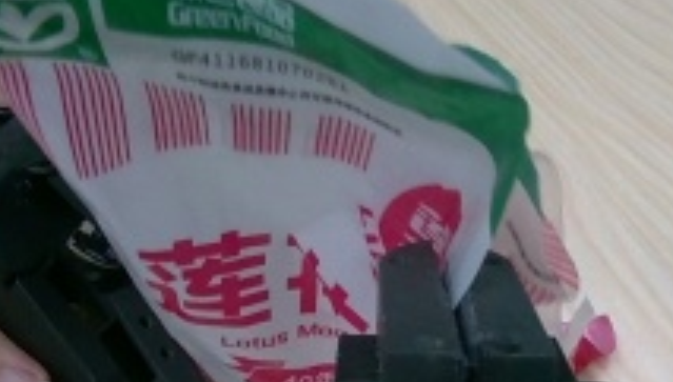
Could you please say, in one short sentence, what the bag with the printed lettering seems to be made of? It seems to be made of thin, flexible plastic.
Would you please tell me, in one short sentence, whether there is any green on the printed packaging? Yes, there is a green band printed on the packaging.
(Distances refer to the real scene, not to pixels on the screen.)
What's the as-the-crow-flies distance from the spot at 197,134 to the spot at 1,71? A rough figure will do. 1 in
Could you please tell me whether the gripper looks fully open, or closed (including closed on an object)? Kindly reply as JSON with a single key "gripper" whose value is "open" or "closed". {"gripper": "closed"}
